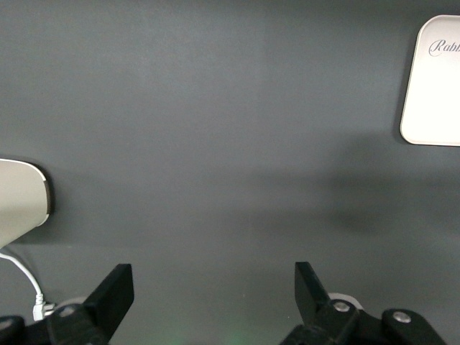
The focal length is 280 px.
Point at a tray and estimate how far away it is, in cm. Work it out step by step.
Pixel: (435, 82)
Edges: (429, 19), (429, 144)
Apparent span = 144 - 19 = 125 px
Actual span: about 22.0 cm
Depth = focal length * actual span / apparent span = 280 * 22.0 / 125 = 49.3 cm
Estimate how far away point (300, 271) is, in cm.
13.8
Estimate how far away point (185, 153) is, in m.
0.539
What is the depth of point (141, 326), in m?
0.641
